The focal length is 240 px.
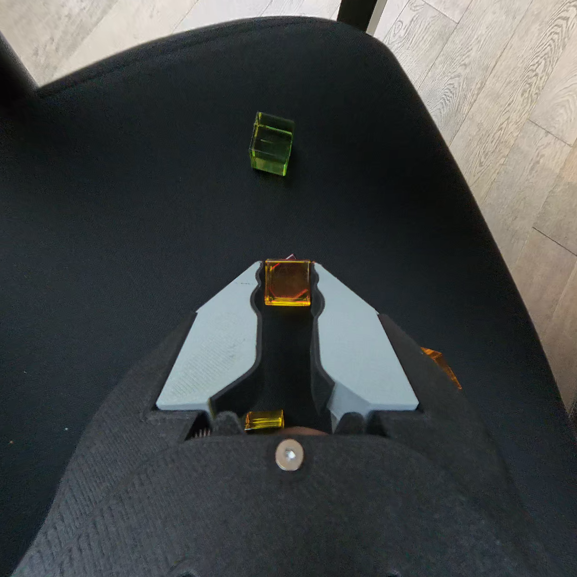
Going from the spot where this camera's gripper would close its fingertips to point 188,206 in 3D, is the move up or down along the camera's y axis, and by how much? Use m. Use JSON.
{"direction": "up", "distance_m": 0.044}

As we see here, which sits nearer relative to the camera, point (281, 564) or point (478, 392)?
point (281, 564)

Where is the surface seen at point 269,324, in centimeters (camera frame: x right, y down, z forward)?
(-1.4, 2.6, 17.2)

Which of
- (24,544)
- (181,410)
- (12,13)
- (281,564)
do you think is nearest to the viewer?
(281,564)

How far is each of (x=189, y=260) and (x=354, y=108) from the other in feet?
0.544

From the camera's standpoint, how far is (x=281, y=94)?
0.573ft

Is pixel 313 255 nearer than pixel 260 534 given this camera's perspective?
No

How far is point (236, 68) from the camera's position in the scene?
172 mm

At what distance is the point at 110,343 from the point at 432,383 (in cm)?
19.4

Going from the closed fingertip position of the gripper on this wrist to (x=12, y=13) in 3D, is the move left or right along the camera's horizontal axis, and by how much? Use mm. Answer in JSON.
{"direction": "left", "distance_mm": 722}

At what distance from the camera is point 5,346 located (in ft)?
0.553

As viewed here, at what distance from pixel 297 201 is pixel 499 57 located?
1.078m

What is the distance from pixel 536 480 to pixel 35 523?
0.350 meters

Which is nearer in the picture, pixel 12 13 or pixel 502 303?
pixel 502 303

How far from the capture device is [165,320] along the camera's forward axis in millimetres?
170

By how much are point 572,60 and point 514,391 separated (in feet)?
4.037

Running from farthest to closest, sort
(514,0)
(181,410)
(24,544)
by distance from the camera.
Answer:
(514,0) → (24,544) → (181,410)

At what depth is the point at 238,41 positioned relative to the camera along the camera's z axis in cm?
17.4

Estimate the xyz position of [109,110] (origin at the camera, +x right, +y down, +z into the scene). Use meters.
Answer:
(-0.124, -0.123, 0.168)

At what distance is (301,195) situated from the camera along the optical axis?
176mm

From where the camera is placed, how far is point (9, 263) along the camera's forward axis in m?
0.168

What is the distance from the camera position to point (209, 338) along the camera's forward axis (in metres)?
0.083

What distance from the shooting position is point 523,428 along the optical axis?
0.583 ft

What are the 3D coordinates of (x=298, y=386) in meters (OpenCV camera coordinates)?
(0.007, 0.069, 0.171)

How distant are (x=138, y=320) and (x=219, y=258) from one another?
71 mm

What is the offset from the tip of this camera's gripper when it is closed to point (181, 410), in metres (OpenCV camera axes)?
(-0.027, 0.045, -0.091)

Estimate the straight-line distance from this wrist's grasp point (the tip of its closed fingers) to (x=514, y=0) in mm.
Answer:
1301
